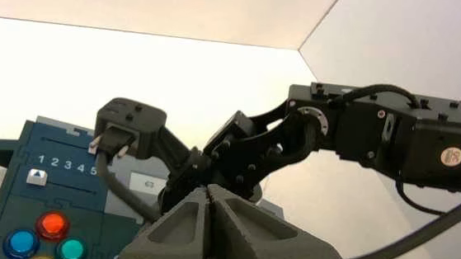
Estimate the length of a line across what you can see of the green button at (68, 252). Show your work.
Physical span: about 2.6 cm
Endpoints: (57, 252), (85, 252)
Span in pixels = 85 - 57 = 28 px
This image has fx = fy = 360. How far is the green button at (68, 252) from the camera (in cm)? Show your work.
Distance = focal length * physical span / span in pixels = 360 * 2.6 / 28 = 33.4 cm
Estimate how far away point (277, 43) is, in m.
0.927
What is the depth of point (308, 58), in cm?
94.6
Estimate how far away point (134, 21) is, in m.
0.720
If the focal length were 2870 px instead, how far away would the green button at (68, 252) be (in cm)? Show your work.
Distance = focal length * physical span / span in pixels = 2870 * 2.6 / 28 = 266.5 cm
